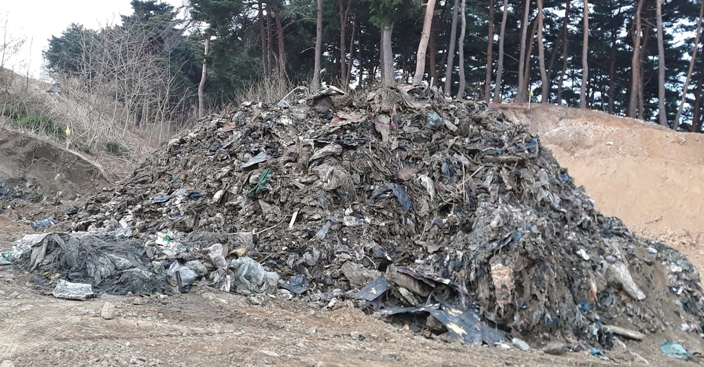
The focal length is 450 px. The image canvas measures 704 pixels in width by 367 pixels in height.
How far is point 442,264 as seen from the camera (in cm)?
485

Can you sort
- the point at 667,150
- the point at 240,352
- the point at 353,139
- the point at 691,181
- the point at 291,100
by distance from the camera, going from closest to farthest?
the point at 240,352 → the point at 353,139 → the point at 291,100 → the point at 691,181 → the point at 667,150

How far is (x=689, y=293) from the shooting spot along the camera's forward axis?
5086 millimetres

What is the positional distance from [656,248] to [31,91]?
622 inches

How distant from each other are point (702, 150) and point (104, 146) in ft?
57.9

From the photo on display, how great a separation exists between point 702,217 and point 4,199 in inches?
561

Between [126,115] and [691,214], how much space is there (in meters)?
16.8

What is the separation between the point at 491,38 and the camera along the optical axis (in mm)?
17969

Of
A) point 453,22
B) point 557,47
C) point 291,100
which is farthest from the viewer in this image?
point 557,47

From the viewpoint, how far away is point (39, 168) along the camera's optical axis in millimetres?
10000

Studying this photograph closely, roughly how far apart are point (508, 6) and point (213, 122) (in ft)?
52.3

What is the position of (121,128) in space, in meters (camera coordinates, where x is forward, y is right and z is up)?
(16.23, -8.26, 1.98)

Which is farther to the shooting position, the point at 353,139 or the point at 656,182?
the point at 656,182

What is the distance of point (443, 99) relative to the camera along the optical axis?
7.43 metres

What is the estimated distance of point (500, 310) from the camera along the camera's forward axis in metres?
4.20

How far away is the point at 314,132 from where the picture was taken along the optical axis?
663cm

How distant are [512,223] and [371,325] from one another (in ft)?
6.56

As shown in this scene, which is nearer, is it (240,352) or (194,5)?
(240,352)

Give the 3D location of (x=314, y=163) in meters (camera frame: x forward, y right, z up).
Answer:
(5.95, -0.49, 0.26)

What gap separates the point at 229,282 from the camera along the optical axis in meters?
4.34

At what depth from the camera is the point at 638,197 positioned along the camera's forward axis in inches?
432

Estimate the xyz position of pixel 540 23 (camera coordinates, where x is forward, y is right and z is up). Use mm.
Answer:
(17094, 7118, 6055)

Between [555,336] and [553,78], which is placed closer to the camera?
[555,336]
